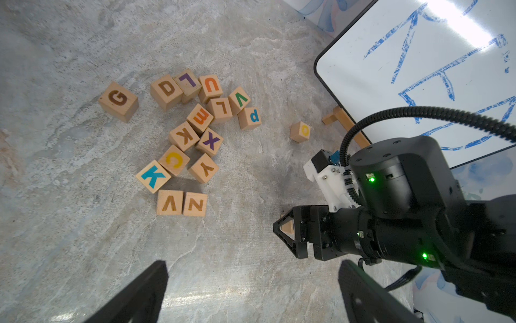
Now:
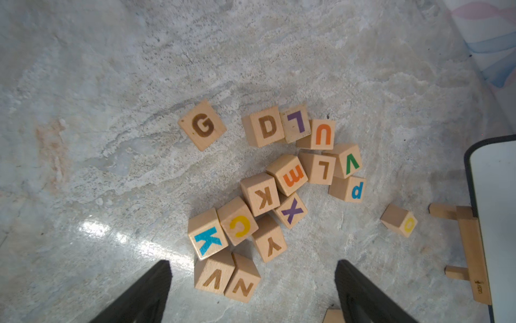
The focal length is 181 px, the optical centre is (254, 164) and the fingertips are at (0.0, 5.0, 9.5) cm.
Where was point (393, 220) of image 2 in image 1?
[295, 132]
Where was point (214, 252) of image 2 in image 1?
[161, 184]
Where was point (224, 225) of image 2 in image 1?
[161, 162]
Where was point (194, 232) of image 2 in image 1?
[140, 173]
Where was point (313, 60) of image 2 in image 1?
[189, 44]
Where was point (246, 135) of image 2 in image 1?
[158, 104]
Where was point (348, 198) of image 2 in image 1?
[250, 123]
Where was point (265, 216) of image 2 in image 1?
[195, 152]
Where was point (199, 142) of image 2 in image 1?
[119, 110]
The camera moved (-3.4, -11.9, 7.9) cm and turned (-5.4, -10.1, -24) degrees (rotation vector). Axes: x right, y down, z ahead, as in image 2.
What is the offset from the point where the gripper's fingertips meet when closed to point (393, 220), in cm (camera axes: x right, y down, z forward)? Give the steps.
Same point in image 1: (295, 132)
Lens distortion: small, but non-square pixels can throw off triangulation
Depth by eye: about 26.7 cm
Right of the camera: about 20.6 cm
Down from the camera: about 7.8 cm
Offset = (right, down, depth) - fingertips = (20.6, 7.8, 26.7) - (0.0, 5.0, 9.5) = (20.6, 2.8, 17.2) cm
Is that point where the fingertips would close? no
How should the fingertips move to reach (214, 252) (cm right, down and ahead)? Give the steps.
Same point in image 1: (161, 184)
Lens distortion: small
With the camera's turn undone = (161, 184) rotated by (5.4, 10.1, 24) degrees = (201, 136)
Disparity in y = 136 - 252 = -116 px
Pixels from centre = 136 - 164 = -28 px
Depth = (focal length * move down - pixels from centre * move ahead) / disparity = (181 * (-11.9) - (-28) * 7.9) / (-116) = (-2153.9 - (-221.2)) / (-116) = -1932.7 / (-116) = 16.7 cm
Right of the camera: about -3.7 cm
Down from the camera: about 7.5 cm
Offset = (right, down, depth) - fingertips = (-3.7, 7.5, 16.7) - (0.0, 5.0, 9.5) = (-3.7, 2.5, 7.2) cm
Is that point where the fingertips would close? no
